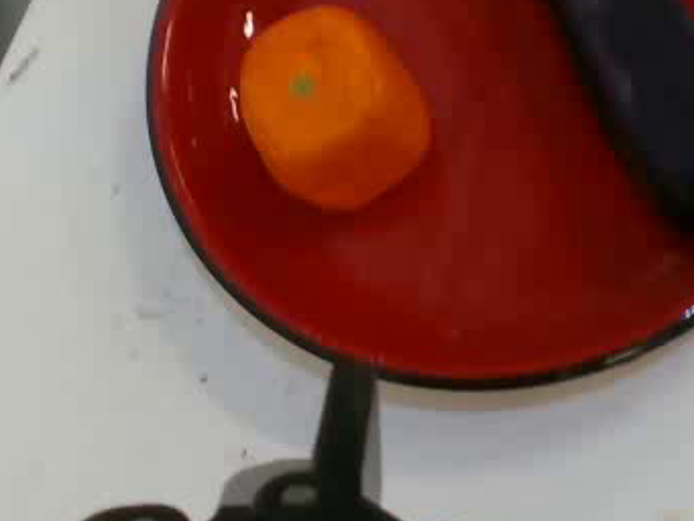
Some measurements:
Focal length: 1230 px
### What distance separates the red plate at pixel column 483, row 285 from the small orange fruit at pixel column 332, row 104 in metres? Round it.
0.08 meters

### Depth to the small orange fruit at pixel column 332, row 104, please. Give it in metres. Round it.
0.40 meters

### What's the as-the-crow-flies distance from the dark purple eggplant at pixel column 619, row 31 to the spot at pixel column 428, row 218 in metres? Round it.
0.09 meters

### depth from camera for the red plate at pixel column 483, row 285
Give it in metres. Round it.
0.42 meters

